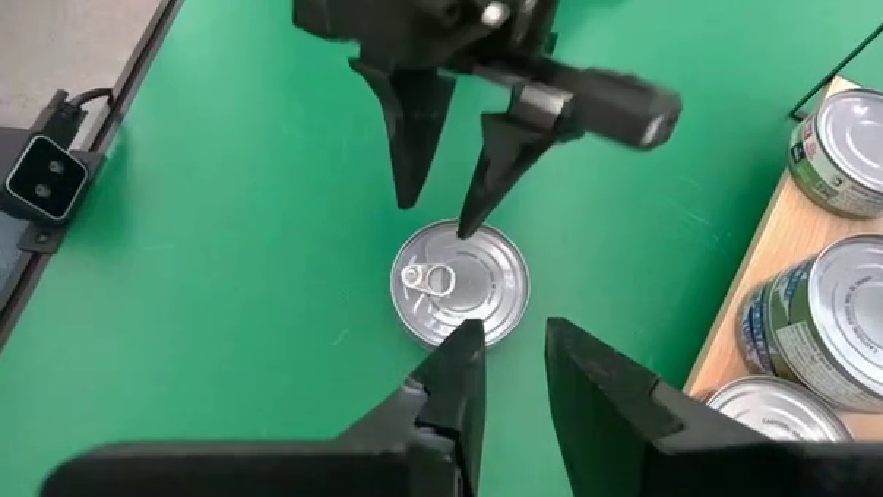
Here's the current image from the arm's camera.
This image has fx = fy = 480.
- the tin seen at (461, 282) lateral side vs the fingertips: left
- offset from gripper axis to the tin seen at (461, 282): left: 0.013 metres / down: 0.057 metres
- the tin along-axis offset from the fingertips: 0.166 metres
